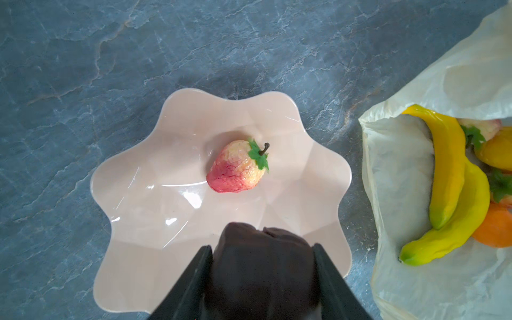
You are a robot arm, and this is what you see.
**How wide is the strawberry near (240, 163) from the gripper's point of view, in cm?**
About 6.0 cm, judging by the image.

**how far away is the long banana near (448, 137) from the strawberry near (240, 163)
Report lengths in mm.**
They're about 309 mm apart.

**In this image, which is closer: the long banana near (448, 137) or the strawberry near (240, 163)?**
The strawberry sits closer.

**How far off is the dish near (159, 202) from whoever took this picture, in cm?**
Somewhere near 19.5 cm.

